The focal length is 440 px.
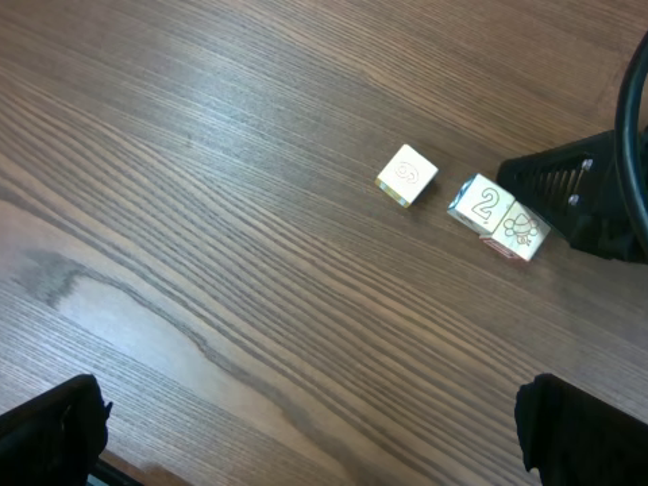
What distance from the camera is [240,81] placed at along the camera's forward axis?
33.6cm

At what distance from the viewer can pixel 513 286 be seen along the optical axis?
0.32m

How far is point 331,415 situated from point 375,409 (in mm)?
33

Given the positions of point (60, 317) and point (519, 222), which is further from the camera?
point (60, 317)

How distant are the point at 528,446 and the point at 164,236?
29.9 centimetres

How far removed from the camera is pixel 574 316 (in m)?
0.32

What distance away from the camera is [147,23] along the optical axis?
1.123 ft

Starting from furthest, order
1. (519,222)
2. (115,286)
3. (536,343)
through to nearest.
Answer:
(115,286) > (536,343) > (519,222)

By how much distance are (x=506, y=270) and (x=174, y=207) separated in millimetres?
254

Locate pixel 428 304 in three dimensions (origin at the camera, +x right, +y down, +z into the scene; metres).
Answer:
(0.077, 0.045, 0.323)

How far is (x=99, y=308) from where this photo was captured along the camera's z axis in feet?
1.11

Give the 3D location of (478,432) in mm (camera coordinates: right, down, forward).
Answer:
(112, 138, 319)

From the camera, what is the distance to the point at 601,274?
1.037 ft

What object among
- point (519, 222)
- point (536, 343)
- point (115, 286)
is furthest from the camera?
point (115, 286)

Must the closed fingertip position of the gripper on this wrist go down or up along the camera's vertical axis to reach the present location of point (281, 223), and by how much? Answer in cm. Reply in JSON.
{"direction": "up", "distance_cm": 4.9}

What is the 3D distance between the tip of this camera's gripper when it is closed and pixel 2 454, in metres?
0.06

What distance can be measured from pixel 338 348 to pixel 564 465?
9.79 inches

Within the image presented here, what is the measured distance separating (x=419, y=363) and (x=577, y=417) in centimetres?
25.1

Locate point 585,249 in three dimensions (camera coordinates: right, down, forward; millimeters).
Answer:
(134, 3, 225)

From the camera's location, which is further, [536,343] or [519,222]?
[536,343]

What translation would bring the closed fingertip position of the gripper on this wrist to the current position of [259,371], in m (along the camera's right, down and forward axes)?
(-0.046, 0.063, 0.235)

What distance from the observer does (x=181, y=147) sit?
0.34 metres

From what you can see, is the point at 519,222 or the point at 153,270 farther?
the point at 153,270

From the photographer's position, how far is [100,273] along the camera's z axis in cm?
34.0

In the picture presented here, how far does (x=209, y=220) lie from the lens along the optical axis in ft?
1.10

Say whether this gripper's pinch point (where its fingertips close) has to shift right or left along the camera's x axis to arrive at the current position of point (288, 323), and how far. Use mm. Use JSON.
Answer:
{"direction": "left", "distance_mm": 25}

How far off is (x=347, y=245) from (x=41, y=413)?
0.26m
